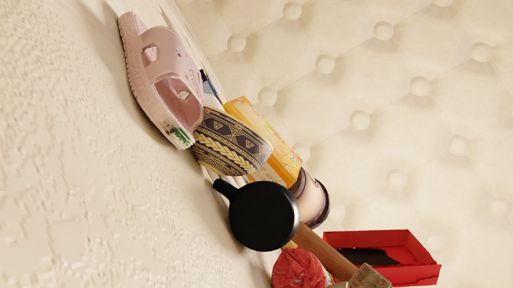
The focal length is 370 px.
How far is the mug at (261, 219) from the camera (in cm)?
46.5
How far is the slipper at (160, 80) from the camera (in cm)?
42.7
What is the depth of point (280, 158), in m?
0.702
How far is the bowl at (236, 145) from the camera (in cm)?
46.6
